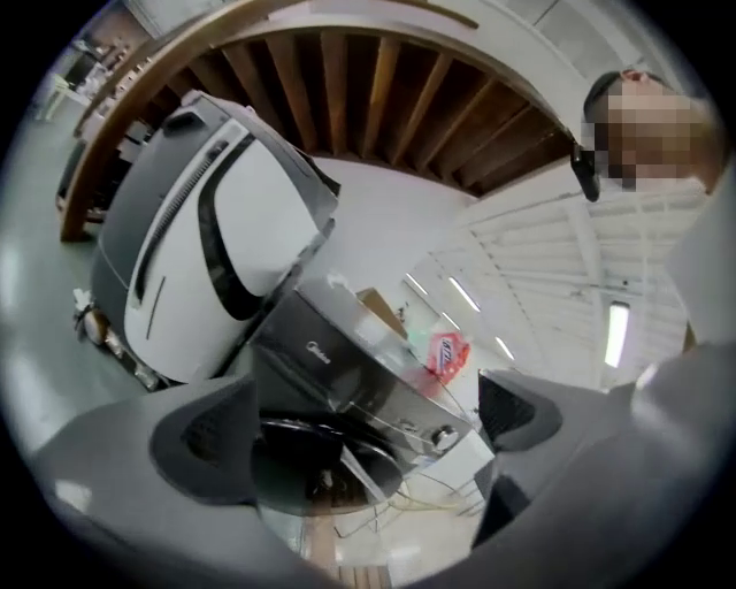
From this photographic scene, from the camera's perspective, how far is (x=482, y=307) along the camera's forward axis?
394.8 centimetres

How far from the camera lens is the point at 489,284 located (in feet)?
9.774

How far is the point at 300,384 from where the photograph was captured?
10.56 inches

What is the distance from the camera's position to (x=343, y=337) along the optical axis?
10.65 inches

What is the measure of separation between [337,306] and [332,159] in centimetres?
171.6

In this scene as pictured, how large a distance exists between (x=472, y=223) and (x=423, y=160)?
1.027 m

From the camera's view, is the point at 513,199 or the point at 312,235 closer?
the point at 312,235

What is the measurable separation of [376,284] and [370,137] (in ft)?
4.346

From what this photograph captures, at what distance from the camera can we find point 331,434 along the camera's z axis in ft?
0.925

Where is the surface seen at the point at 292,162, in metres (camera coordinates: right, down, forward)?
(-0.202, -0.334, 0.363)

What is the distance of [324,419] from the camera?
0.279 meters

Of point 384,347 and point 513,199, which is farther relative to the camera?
point 513,199

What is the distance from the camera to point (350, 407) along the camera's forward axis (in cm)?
28.1

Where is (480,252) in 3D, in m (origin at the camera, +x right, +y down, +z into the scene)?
(1.760, -0.640, 2.491)

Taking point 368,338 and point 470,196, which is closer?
point 368,338

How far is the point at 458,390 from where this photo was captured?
505.2cm

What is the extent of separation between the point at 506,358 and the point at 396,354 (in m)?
6.376
